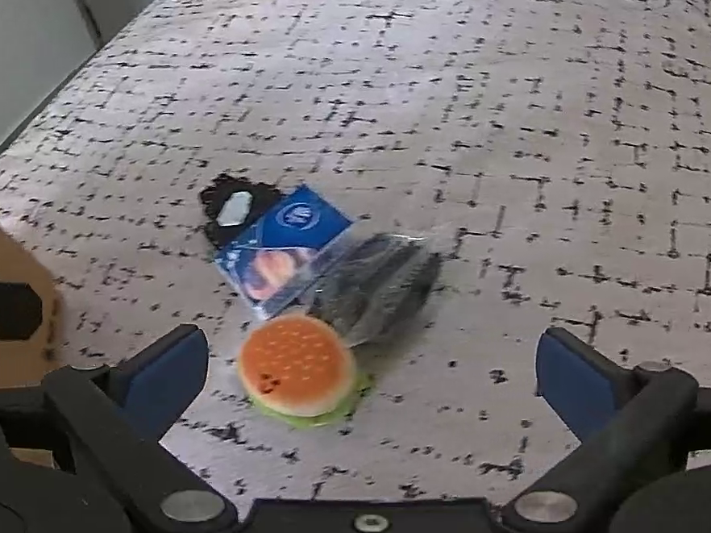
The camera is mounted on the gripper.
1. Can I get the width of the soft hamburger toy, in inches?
Approximately 2.0 inches.
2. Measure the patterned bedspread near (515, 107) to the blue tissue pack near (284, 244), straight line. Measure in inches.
~7.2 inches
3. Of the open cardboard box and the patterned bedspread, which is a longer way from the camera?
It's the patterned bedspread.
